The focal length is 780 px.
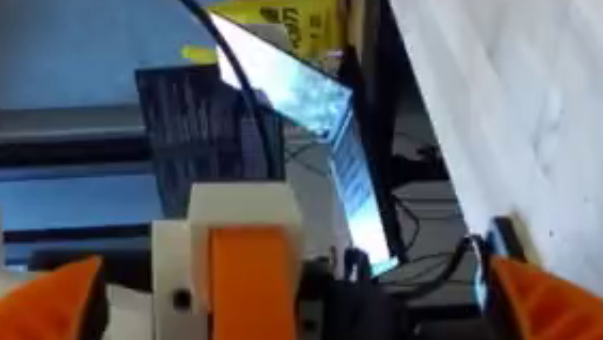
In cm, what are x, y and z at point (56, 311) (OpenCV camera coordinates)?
(-4.7, 2.7, 14.6)

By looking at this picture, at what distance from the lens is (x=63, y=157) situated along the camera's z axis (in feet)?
11.96

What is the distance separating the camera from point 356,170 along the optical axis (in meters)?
1.17

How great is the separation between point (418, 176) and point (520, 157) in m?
0.70

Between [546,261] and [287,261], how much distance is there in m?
0.26

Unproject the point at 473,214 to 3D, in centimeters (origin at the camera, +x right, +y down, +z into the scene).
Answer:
(12.6, 3.4, 57.5)

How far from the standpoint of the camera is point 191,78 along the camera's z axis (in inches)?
79.94

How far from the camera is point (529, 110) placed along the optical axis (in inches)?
17.87

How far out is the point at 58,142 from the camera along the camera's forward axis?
362.4 cm

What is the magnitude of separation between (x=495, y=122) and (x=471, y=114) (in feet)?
0.19

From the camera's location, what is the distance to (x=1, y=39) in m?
3.33

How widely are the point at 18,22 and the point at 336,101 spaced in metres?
2.54

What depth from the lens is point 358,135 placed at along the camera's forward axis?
3.719ft

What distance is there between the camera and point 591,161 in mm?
372

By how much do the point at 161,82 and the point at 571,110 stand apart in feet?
5.68

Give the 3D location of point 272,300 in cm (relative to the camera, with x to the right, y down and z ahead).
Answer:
(-0.8, 3.6, 21.0)

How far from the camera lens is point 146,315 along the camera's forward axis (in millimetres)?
305

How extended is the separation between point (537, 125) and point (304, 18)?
1661 millimetres
